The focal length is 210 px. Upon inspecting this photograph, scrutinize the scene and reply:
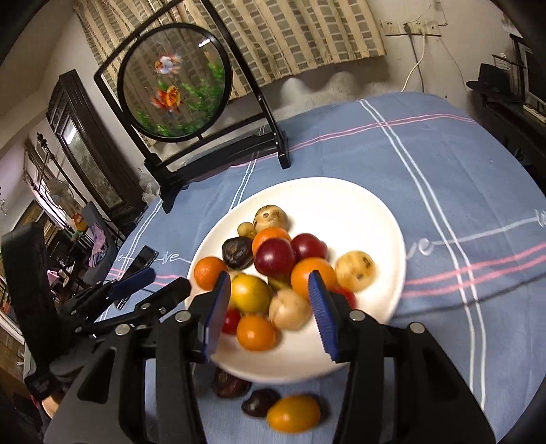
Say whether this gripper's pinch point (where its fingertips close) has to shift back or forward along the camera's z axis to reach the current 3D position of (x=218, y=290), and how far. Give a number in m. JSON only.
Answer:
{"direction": "back", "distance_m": 0.033}

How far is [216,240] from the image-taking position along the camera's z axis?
0.297 m

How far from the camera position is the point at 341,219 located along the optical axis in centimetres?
24.4

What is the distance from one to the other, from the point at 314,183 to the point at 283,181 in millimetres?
111

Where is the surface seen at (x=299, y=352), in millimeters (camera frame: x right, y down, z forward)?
(27, 118, 165)

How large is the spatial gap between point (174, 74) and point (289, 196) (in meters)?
0.367

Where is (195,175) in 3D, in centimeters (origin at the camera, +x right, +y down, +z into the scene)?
(-19.7, -12.6, 51.9)

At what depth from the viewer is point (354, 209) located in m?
0.234

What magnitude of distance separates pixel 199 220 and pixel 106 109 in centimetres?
149.4

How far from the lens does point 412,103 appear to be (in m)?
0.349

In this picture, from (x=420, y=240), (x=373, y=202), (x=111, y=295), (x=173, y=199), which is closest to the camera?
(x=111, y=295)

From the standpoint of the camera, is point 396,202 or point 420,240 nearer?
point 420,240

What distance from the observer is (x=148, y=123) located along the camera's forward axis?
41.6cm

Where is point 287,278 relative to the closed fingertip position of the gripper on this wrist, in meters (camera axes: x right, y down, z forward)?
(0.015, 0.015, 0.062)

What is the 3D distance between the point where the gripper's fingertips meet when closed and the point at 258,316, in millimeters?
71

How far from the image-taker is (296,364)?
14.8cm

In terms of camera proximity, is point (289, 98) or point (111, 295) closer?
point (111, 295)

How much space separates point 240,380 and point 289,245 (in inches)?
5.51

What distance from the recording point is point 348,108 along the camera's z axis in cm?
45.2

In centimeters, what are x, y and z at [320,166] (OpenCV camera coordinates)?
(8.7, -9.7, 34.7)

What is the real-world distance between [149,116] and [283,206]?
15.93 inches

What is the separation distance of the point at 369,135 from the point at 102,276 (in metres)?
2.086

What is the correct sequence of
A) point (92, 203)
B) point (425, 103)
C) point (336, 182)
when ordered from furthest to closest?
point (92, 203), point (425, 103), point (336, 182)

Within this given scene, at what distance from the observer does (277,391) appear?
14.7 centimetres

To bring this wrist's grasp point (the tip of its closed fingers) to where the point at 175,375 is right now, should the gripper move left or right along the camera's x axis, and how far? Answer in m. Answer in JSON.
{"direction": "left", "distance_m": 0.029}

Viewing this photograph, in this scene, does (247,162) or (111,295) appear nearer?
(111,295)

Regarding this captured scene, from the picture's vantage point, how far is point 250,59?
70.5 cm
